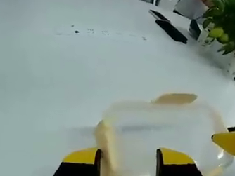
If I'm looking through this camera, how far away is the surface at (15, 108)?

approx. 180mm

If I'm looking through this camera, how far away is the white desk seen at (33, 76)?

approx. 227mm

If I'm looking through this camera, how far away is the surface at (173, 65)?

approx. 389mm

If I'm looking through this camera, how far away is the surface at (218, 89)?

approx. 388mm

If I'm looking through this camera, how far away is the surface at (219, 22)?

approx. 431mm

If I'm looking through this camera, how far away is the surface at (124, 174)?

approx. 166mm

